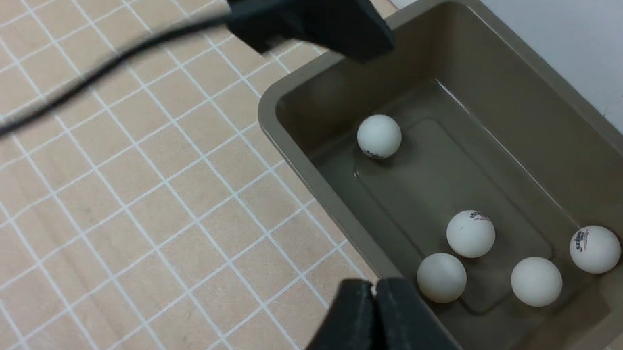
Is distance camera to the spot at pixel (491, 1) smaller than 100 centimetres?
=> Yep
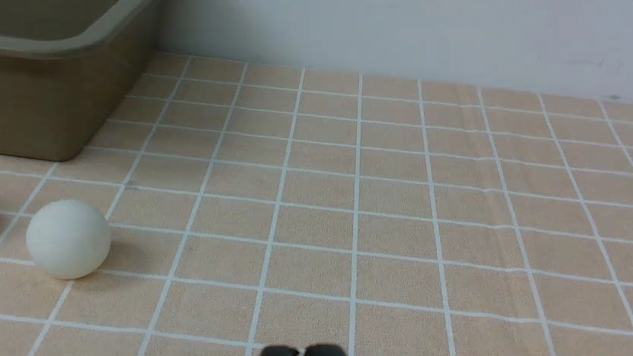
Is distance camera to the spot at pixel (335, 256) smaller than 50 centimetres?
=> Yep
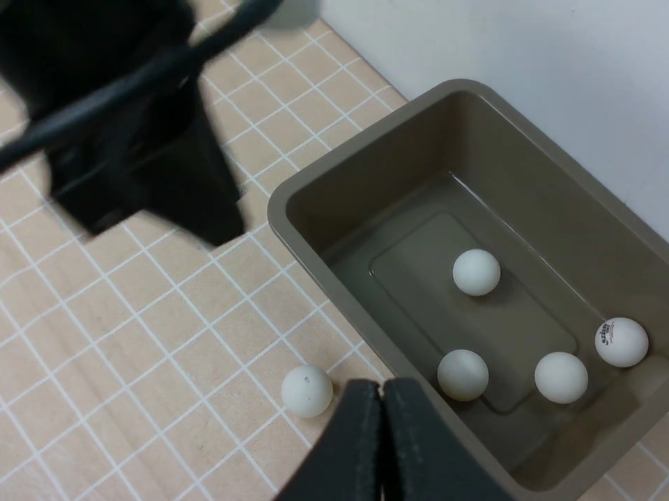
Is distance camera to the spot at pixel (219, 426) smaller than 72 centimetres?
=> Yep
